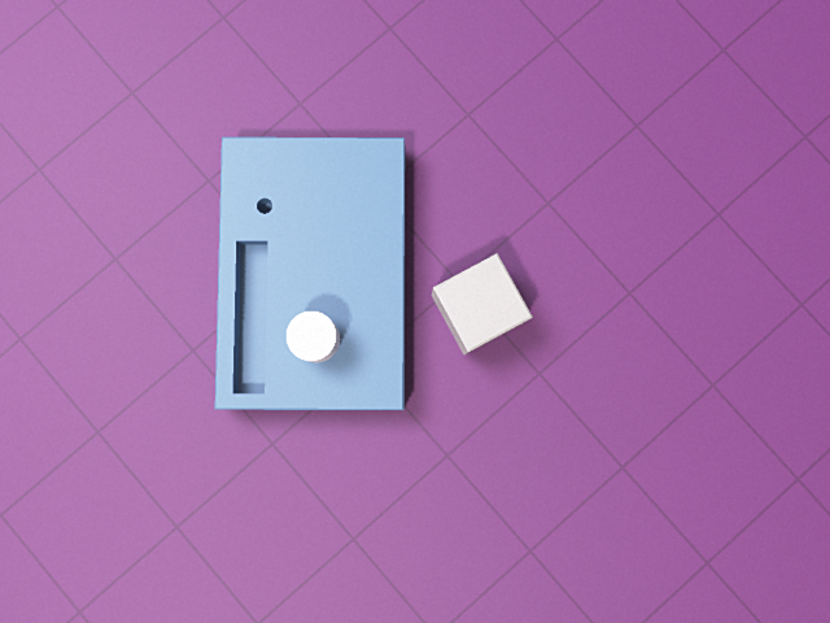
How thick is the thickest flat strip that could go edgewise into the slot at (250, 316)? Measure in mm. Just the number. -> 11
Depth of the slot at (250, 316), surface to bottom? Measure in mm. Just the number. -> 8
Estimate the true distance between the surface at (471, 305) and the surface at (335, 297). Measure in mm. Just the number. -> 46
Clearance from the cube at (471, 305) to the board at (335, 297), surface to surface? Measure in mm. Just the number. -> 10
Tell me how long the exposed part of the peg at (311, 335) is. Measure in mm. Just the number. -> 16
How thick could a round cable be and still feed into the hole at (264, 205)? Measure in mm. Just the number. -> 6
